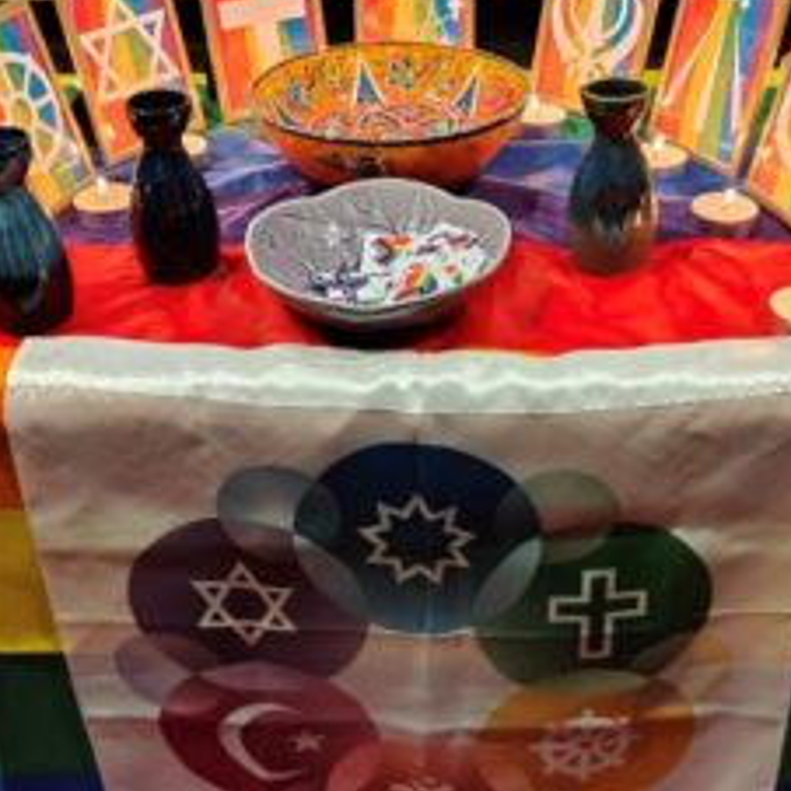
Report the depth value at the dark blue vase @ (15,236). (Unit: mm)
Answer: roughly 1148 mm
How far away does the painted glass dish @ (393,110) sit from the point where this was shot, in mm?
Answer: roughly 1432 mm
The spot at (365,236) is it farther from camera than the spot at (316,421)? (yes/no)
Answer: yes
